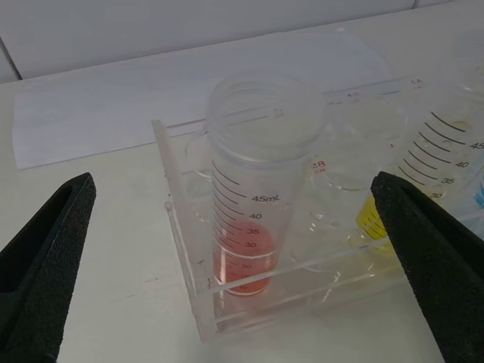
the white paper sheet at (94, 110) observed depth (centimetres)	27.8
